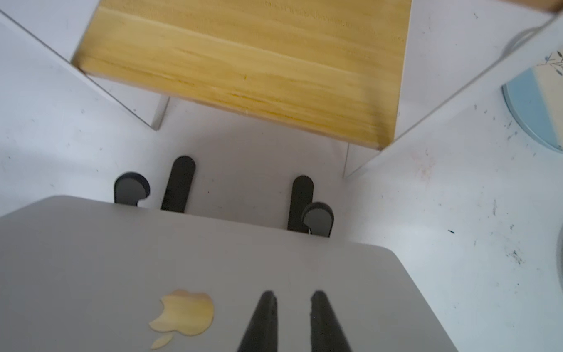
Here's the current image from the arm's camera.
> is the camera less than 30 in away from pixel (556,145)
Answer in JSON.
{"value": true}
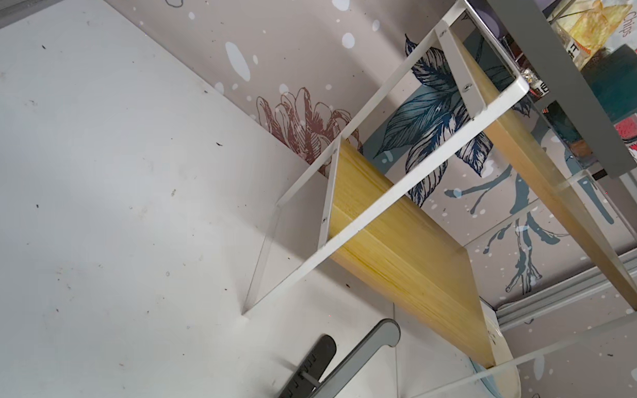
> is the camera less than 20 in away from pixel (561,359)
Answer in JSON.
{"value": false}
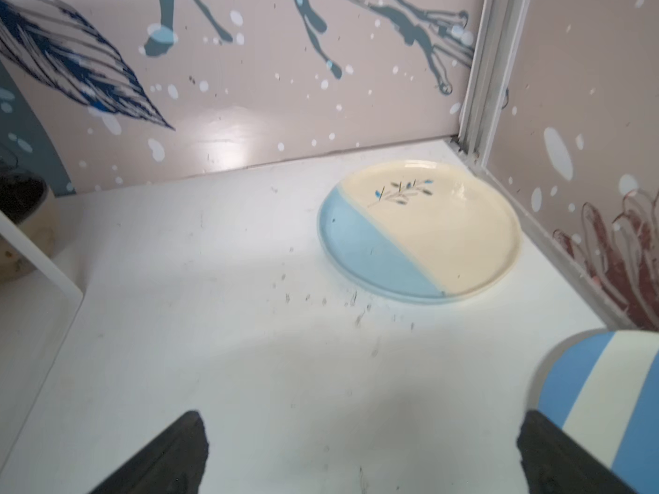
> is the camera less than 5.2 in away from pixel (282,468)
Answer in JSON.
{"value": false}
